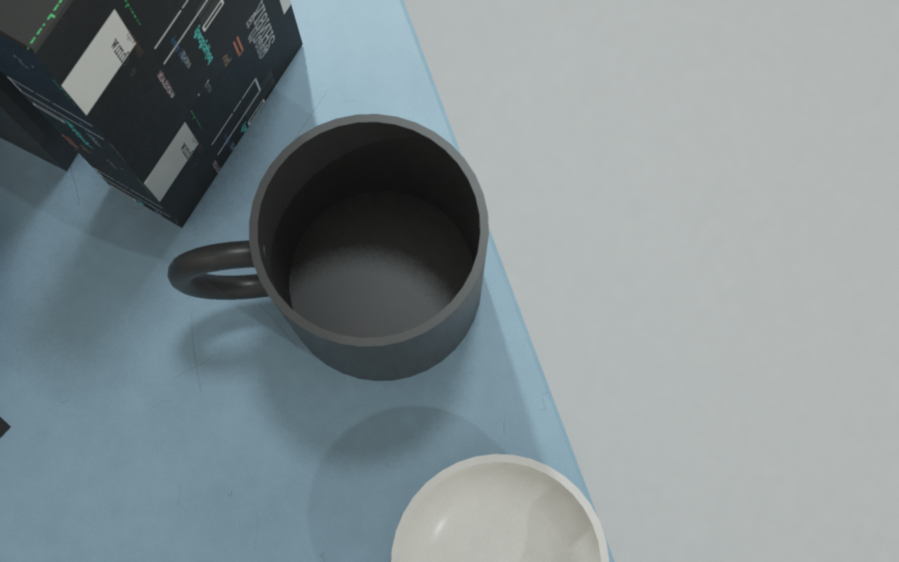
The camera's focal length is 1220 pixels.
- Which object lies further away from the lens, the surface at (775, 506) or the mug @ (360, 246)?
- the surface at (775, 506)
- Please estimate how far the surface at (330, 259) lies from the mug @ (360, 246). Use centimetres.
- about 1.4 cm
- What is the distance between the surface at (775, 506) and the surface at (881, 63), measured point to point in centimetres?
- about 54.0 cm
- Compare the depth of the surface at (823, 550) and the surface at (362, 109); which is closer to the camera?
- the surface at (362, 109)
